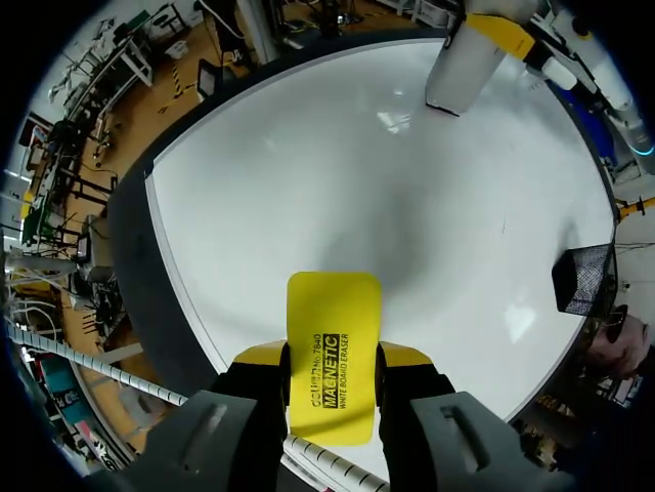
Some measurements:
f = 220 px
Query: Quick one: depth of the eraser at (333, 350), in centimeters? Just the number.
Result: 10.2
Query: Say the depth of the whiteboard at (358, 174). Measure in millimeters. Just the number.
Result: 193
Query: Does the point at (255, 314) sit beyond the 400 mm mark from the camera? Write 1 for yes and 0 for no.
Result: 0
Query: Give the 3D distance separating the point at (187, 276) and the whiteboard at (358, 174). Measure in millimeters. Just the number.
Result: 204
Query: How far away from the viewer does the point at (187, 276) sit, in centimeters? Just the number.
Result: 19.1
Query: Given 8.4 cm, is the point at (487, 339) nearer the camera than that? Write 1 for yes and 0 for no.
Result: 0
